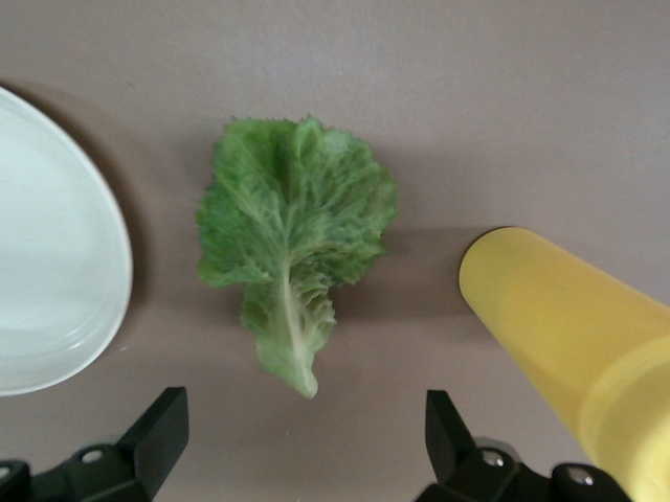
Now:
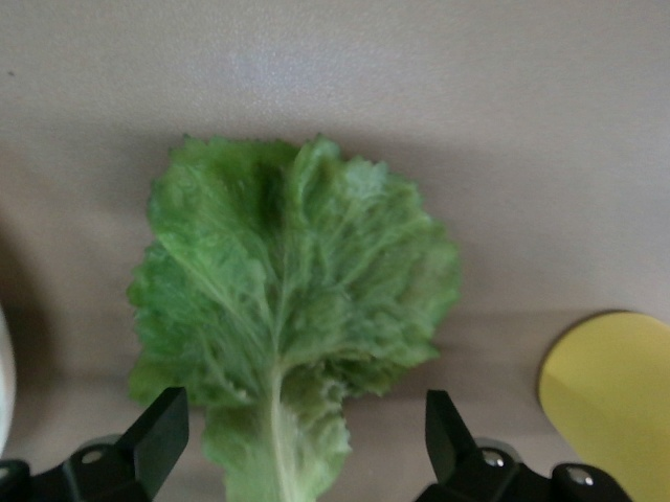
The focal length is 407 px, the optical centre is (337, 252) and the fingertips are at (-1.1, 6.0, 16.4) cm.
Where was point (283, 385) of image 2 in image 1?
[291, 271]
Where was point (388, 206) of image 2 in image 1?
[352, 158]
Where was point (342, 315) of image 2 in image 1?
[325, 223]
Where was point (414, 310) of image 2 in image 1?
[369, 221]
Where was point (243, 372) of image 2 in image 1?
[266, 262]
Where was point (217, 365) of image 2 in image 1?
[250, 258]
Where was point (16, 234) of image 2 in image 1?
[129, 181]
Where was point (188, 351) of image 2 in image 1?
[231, 254]
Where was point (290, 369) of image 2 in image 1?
[295, 262]
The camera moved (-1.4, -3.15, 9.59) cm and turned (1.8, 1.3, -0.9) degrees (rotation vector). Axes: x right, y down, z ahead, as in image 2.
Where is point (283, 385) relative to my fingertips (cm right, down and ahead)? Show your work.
Match in image 1: (291, 271)
Lens distortion: small
With the camera's turn undone = (291, 271) rotated by (-1.8, -1.3, 0.9) degrees = (281, 283)
Disparity in y = 283 - 385 = -102 px
Pixels from centre = 283 - 252 = 31 px
Depth = (focal length × move down - pixels from centre × move ahead) / disparity = (407 × (-3.15) - 31 × 9.59) / (-102) = (-1282.05 - 297.29) / (-102) = -1579.34 / (-102) = 15.5 cm
Right of the camera = (x - centre x) × depth / focal length = (283 - 337) × 15.5 / 407 = -2.1 cm
Down from the camera = (y - centre y) × depth / focal length = (385 - 252) × 15.5 / 407 = 5.1 cm
Offset = (right, down, depth) - fingertips = (-2.1, 5.1, 15.5) - (-1.1, 6.0, 16.4) = (-1.0, -0.9, -0.9) cm
If I closed now, would that point be between the fingertips? yes
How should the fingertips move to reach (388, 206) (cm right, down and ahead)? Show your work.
Match in image 1: (352, 158)
Lens distortion: small
With the camera's turn undone = (352, 158) rotated by (-1.8, -1.3, 0.9) degrees = (344, 172)
Disparity in x = 344 - 388 = -44 px
Pixels from centre = 344 - 337 = 7 px
Depth = (focal length × move right - pixels from centre × move ahead) / disparity = (407 × (-1.4) - 7 × 9.59) / (-44) = (-569.8 - 67.13) / (-44) = -636.93 / (-44) = 14.5 cm
Right of the camera = (x - centre x) × depth / focal length = (388 - 337) × 14.5 / 407 = 1.8 cm
Down from the camera = (y - centre y) × depth / focal length = (206 - 252) × 14.5 / 407 = -1.6 cm
Offset = (right, down, depth) - fingertips = (1.8, -1.6, 14.5) - (-1.1, 6.0, 16.4) = (2.9, -7.6, -1.9) cm
If I closed now, would that point be between the fingertips? no
